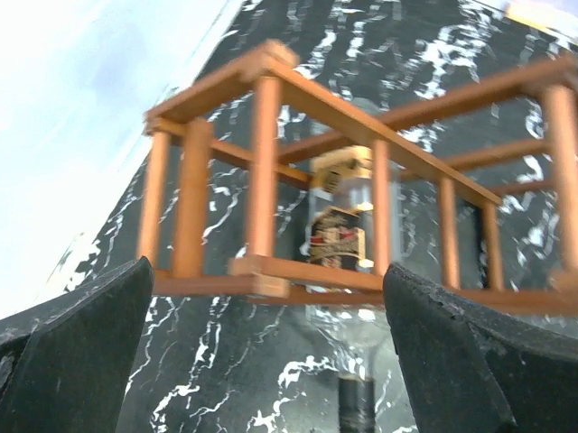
**What depth does the camera see the surface at (36, 65) at in metres?**
0.30 meters.

**What's the straight distance from the surface at (267, 227) over to the surface at (570, 29) in metres?**
0.53 meters.

**I need to know: is the surface at (570, 29) nearer the camera than the surface at (496, 220) is?**
No.

**From the surface at (36, 65), how far is the surface at (227, 339) in metres?**
0.29 meters.

**Need the farther of the surface at (453, 381) and the surface at (227, 339) from the camera.**
The surface at (227, 339).

**Would the surface at (267, 227) be more than 0.4 meters from the camera in this shot?**
No.

**Give an estimate of the distance between the surface at (496, 220) and the surface at (453, 381). (in metres)**
0.37 meters.

